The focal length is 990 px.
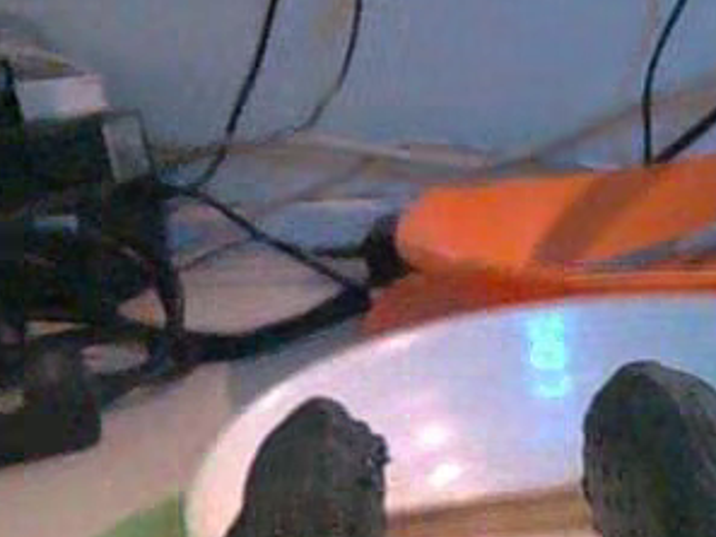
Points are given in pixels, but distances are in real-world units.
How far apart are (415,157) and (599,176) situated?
0.131 meters

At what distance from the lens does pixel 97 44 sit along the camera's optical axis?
0.629 metres

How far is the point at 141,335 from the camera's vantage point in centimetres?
46.9

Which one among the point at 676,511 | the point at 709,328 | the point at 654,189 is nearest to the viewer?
the point at 676,511

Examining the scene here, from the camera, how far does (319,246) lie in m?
0.582

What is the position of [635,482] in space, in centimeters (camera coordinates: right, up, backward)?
(2.5, -1.9, -8.4)

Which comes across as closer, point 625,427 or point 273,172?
point 625,427

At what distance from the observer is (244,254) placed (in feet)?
1.928

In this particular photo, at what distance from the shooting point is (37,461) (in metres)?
0.380

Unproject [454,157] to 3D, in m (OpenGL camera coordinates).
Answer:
(0.054, 0.061, -0.554)

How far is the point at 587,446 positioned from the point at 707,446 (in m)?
0.023

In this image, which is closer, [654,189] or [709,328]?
[709,328]

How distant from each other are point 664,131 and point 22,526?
361 mm

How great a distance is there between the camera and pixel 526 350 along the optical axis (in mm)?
239

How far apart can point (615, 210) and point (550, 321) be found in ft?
0.731

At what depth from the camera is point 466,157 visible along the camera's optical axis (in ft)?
1.812

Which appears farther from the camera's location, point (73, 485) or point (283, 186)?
point (283, 186)

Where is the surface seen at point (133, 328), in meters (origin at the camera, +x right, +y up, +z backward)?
(-0.108, -0.030, -0.475)

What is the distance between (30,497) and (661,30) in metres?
0.380

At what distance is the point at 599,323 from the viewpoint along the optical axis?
238 mm

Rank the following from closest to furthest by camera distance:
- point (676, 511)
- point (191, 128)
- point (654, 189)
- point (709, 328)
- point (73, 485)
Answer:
point (676, 511), point (709, 328), point (73, 485), point (654, 189), point (191, 128)

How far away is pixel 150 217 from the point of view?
1.842 feet

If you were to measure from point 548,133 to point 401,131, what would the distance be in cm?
8.6
